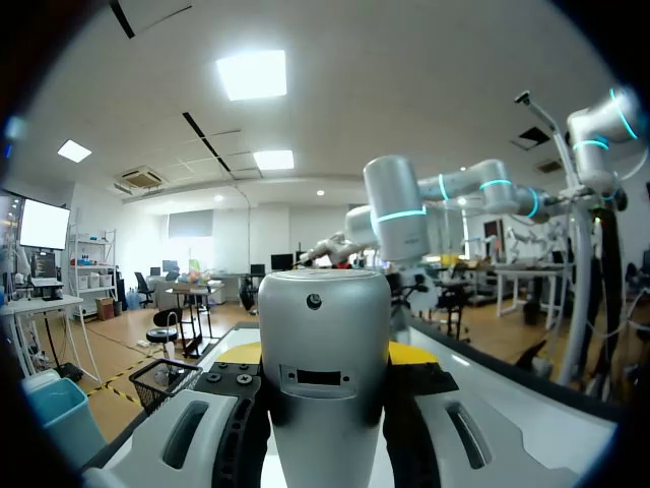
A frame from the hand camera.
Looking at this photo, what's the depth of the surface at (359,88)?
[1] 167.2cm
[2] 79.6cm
1
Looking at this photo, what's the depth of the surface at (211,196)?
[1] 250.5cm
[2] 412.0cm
2
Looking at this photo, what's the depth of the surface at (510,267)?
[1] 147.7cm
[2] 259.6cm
2
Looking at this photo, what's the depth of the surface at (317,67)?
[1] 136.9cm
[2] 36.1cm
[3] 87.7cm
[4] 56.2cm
1
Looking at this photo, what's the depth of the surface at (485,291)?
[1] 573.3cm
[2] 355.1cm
2
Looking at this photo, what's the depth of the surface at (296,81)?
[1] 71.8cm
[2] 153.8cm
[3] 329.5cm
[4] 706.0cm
2
